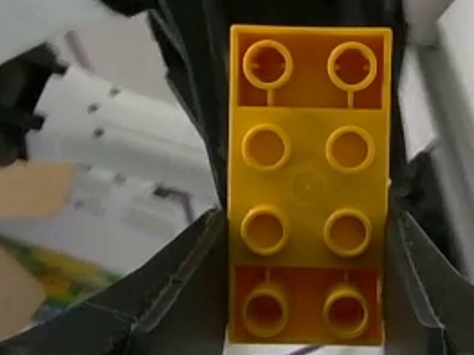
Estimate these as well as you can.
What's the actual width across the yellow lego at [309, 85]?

Probably around 3.0 centimetres.

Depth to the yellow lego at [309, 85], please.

Its depth is about 13.8 centimetres.

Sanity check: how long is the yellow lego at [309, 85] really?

6.1 centimetres end to end.

